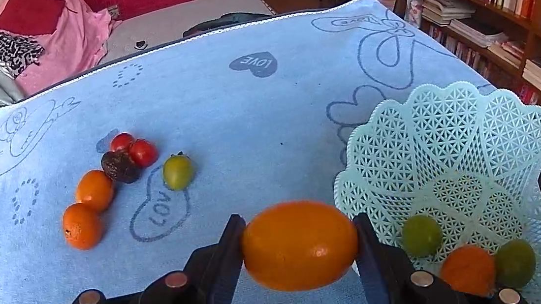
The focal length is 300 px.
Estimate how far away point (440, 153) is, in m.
0.242
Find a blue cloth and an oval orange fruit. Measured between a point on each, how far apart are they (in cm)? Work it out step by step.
Blue cloth: at (265, 102), depth ≈ 33.4 cm
Oval orange fruit: at (295, 244), depth ≈ 9.8 cm
Difference in the image plane ≈ 8.8 cm
Depth difference = 33.4 − 9.8 = 23.6 cm
Total distance = √(difference in the image plane² + depth difference²) = √(8.8² + 23.6²) = 25.2 cm
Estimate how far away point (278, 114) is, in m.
0.319
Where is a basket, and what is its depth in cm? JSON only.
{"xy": [459, 155], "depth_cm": 24.0}
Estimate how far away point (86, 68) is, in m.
1.231
